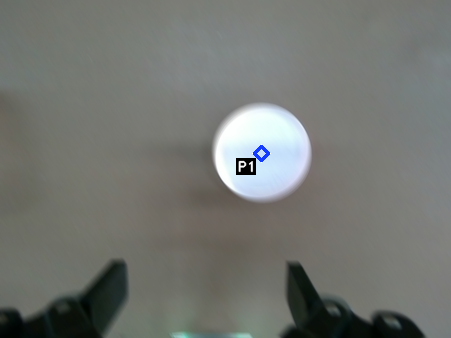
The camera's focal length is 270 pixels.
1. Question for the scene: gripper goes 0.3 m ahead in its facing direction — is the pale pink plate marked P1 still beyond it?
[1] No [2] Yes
2
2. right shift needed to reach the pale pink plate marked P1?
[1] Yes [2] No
1
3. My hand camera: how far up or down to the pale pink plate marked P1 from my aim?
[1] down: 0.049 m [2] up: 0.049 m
2
